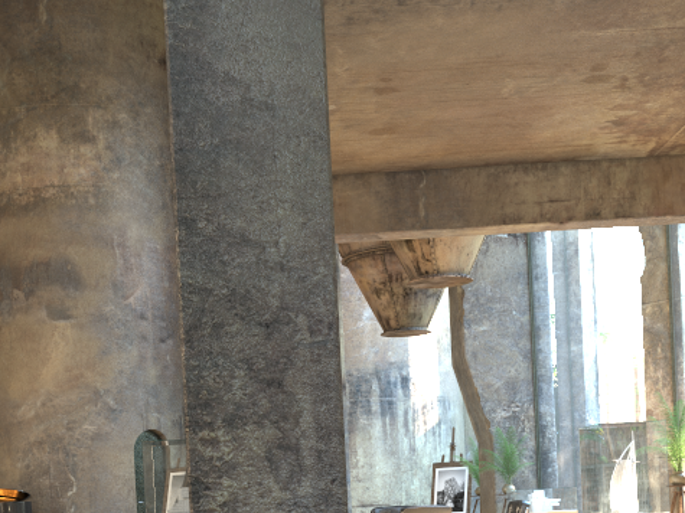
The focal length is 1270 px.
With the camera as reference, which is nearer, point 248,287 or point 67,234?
point 248,287

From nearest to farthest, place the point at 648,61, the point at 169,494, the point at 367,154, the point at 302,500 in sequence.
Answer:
the point at 302,500 < the point at 648,61 < the point at 367,154 < the point at 169,494

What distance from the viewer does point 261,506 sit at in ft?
11.5

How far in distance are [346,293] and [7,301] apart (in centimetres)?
664

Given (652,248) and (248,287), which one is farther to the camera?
(652,248)

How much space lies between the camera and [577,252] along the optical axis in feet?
99.7

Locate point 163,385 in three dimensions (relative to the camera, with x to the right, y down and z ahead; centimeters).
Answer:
(-360, 255, 2550)

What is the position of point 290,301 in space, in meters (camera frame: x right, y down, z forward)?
(-0.15, 0.13, 3.61)

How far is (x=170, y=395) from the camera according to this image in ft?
84.1

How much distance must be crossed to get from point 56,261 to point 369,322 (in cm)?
620

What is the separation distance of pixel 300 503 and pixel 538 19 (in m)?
5.41

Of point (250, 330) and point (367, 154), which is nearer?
point (250, 330)

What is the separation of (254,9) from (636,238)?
131ft

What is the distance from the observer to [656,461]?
196ft

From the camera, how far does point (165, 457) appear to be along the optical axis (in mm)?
43016

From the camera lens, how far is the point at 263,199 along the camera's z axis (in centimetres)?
366

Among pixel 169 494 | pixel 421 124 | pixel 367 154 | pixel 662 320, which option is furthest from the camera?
pixel 169 494

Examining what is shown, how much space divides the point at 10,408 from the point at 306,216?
72.3ft

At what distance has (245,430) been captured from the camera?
3.54m

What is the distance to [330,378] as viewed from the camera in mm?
3574

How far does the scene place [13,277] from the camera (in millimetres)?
24948

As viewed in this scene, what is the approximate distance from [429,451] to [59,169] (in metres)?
9.09

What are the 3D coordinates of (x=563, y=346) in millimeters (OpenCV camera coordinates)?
(7839, 3229, 46102)
